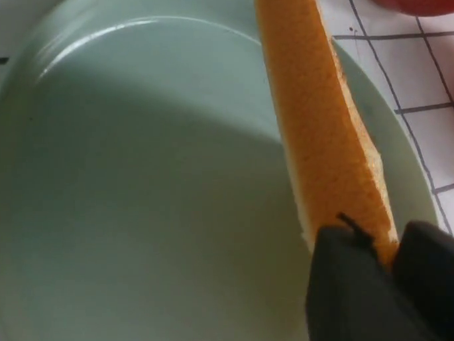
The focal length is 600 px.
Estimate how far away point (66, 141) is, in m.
0.204
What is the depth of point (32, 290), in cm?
18.1
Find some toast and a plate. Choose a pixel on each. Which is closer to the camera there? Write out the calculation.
Toast: pixel (334, 162), depth ≈ 11.8 cm
Plate: pixel (142, 250), depth ≈ 20.3 cm
Comparison: 11.8 < 20.3
Closer: toast
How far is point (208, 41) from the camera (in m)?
0.250
